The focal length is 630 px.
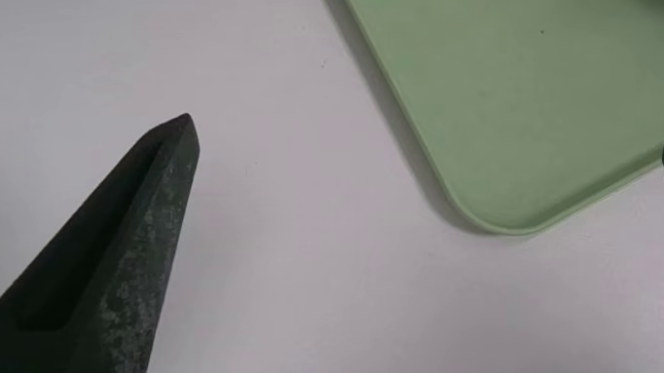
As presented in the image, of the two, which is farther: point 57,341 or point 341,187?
point 341,187

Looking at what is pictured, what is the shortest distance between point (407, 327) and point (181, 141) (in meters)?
0.20

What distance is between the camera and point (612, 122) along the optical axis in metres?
0.31

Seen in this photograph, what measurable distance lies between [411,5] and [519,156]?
0.09 m

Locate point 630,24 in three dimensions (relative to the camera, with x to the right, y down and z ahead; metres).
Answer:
(0.158, -0.085, 0.316)

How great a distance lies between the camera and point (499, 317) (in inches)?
11.43

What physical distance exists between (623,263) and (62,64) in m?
0.28

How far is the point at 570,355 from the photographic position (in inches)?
11.39

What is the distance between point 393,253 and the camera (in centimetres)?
29.2

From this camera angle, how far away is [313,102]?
302mm

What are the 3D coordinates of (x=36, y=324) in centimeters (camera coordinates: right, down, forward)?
(-3.6, 1.7, 8.0)

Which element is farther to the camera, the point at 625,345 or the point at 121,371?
the point at 625,345

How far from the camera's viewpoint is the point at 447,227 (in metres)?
0.30

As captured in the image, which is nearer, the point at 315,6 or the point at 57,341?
the point at 57,341

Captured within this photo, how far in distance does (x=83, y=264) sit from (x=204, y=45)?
0.758 ft

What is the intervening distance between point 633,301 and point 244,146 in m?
0.20

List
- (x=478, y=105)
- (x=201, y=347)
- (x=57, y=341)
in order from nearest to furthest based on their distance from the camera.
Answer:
(x=57, y=341) → (x=201, y=347) → (x=478, y=105)

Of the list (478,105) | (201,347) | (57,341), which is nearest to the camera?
(57,341)

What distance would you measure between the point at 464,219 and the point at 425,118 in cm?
5.2

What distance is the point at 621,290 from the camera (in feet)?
0.97

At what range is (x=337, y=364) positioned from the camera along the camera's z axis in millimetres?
283

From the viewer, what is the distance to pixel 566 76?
0.31 m

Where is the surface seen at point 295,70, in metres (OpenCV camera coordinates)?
(-0.017, -0.056, 0.304)
